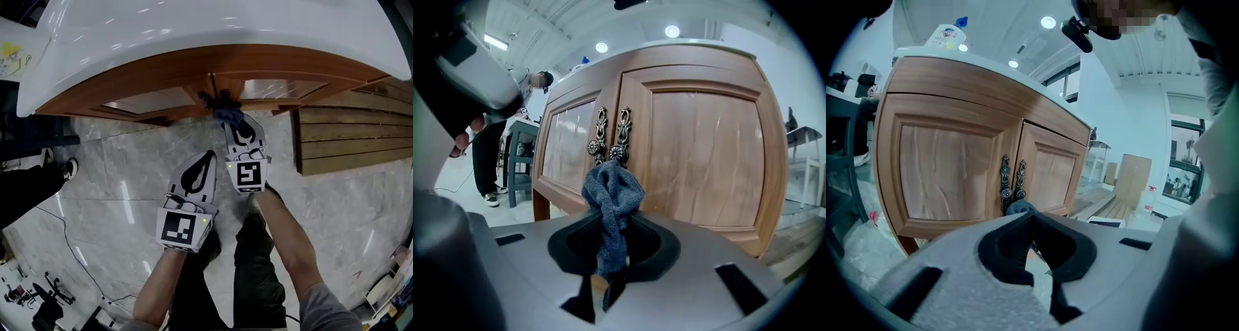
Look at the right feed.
Tell me which of the spot at (x=1029, y=136) and the doors near (x=949, y=168) sits nearer to the lens. Tell me briefly. Answer: Going with the doors near (x=949, y=168).
What's the range from the camera to the cloth near (x=1020, y=208)? Report lengths in cm. Tell me briefly. Answer: 18.9 cm or so.
What depth does the camera see the spot at (x=1075, y=89) at? Report lengths in cm. Tell me briefly. Answer: It's roughly 300.3 cm from the lens.
